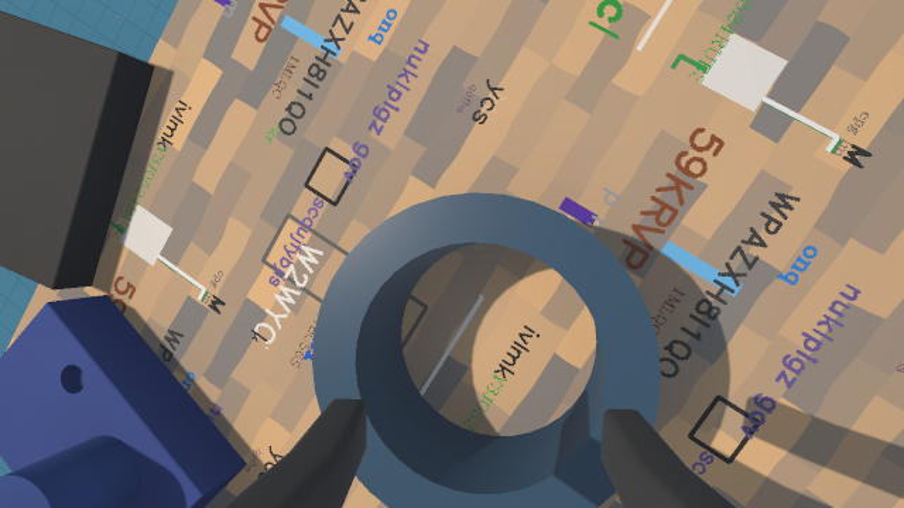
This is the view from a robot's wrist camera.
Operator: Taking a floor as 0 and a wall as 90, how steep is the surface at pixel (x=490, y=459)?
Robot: 90°
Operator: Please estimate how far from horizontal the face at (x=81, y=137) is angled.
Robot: 0°
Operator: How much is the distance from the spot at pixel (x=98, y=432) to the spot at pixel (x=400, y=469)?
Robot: 13.3 cm
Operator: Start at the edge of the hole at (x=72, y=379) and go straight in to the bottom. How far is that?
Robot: 0.6 cm
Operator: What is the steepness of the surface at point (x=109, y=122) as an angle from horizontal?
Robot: 90°
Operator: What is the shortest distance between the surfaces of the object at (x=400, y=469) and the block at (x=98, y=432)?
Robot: 7.0 cm
